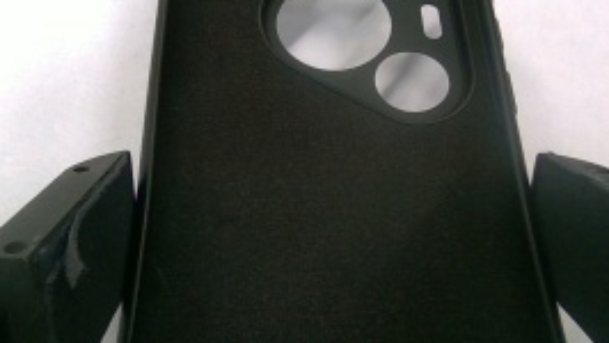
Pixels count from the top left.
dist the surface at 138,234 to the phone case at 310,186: 3.2 cm
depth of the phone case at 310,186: 9.2 cm
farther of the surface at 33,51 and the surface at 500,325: The surface at 33,51
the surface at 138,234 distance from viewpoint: 8.5 cm
